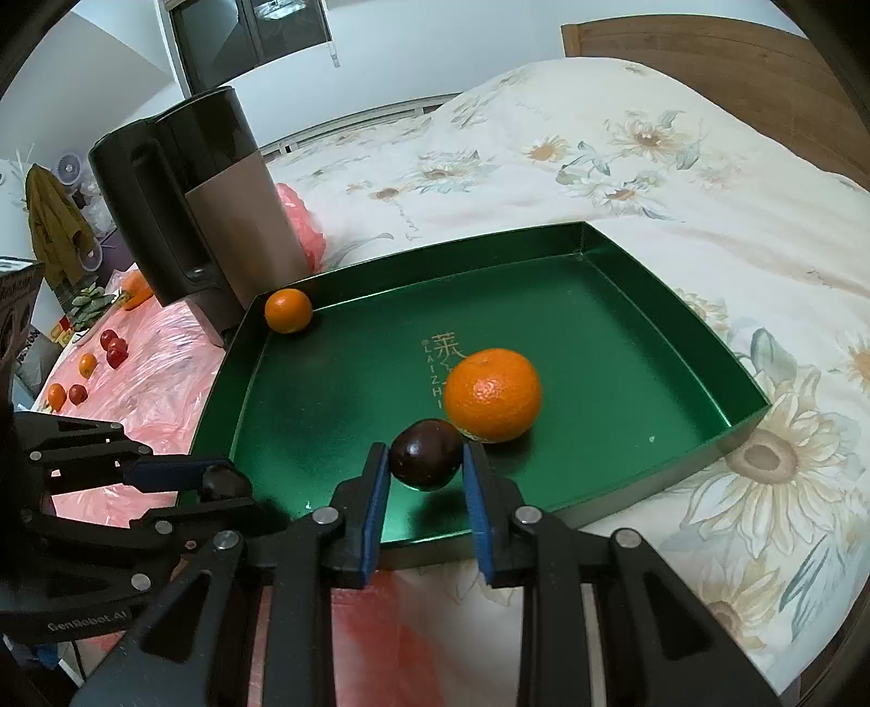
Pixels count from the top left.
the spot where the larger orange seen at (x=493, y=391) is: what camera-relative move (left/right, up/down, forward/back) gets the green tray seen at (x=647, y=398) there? left: 9.5 cm, then up: 0.8 cm, then back: 1.9 cm
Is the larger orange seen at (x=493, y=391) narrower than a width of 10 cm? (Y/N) Y
